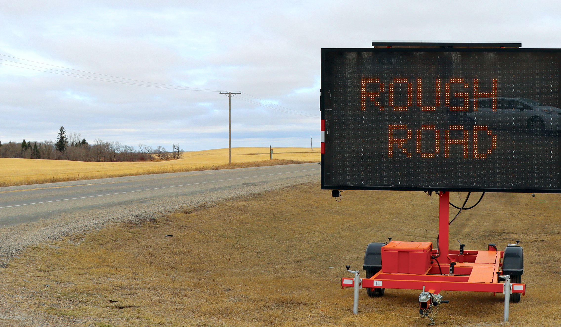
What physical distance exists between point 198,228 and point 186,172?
2533cm

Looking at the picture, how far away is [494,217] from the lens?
20.6 meters

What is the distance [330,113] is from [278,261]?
597 centimetres

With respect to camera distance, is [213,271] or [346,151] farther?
[213,271]

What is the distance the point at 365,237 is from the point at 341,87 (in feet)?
33.5

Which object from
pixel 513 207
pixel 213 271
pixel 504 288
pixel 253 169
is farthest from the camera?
pixel 253 169

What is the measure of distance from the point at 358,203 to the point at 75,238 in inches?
557

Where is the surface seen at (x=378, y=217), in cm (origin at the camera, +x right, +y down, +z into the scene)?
(403, 220, 2085)

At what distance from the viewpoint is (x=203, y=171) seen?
3909 centimetres

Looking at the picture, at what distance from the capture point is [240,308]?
7.29 meters

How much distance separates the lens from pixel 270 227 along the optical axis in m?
16.6

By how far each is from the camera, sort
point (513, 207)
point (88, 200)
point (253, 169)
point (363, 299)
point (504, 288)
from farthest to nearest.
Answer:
point (253, 169) > point (513, 207) > point (88, 200) > point (363, 299) > point (504, 288)

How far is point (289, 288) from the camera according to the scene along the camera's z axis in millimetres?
9099

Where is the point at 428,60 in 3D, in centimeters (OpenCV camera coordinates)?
(214, -149, 738)

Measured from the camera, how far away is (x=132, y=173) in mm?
38325

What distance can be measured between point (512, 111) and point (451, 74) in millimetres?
1006

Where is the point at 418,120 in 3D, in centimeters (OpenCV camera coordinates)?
(201, -63, 739)

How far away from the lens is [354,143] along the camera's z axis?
7.55 meters

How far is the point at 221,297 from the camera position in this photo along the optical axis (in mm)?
8008

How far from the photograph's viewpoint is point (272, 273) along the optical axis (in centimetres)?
1078

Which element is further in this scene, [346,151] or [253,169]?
[253,169]

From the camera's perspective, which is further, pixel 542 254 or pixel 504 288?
pixel 542 254

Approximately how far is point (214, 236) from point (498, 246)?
27.8 ft
